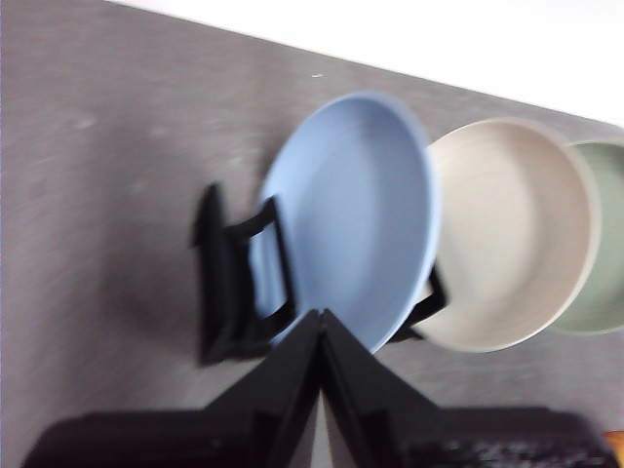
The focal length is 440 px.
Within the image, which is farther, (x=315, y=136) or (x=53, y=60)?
(x=53, y=60)

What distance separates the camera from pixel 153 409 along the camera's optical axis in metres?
0.321

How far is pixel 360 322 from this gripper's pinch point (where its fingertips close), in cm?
18.0

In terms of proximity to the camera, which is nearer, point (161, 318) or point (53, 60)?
point (161, 318)

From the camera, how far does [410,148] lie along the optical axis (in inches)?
11.40

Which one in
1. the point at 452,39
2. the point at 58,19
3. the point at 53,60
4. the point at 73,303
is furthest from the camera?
the point at 452,39

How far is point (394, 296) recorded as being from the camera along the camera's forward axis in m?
0.274

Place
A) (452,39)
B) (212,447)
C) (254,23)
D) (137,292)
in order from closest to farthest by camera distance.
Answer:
(212,447), (137,292), (254,23), (452,39)

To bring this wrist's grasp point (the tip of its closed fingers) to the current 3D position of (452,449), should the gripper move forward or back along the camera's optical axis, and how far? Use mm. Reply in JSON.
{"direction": "back", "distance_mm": 72}

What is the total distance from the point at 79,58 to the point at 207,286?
0.997ft

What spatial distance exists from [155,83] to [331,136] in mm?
252

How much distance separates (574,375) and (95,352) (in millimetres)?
490

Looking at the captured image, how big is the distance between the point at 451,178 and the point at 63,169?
0.360 m

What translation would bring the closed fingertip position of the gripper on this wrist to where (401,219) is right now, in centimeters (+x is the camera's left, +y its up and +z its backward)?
(-5.3, 4.0, -17.1)

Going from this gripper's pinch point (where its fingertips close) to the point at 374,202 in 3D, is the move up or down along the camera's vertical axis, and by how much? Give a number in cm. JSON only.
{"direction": "up", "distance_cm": 5.4}

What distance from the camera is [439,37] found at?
0.675 metres

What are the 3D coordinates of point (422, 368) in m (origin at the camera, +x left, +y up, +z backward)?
(-0.100, -0.130, -0.432)

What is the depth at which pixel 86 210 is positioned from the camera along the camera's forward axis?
0.384 metres

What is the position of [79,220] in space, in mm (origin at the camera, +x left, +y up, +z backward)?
(203, 12, -377)

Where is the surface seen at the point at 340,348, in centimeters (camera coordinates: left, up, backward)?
(-0.5, -2.6, -10.2)

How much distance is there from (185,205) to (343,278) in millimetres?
183

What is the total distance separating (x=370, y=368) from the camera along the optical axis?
0.305ft

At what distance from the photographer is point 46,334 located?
1.051 feet

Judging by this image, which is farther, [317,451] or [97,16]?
[97,16]

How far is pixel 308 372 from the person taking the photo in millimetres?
99

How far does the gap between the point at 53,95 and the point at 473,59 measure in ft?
1.971

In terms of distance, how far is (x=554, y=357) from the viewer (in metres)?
0.504
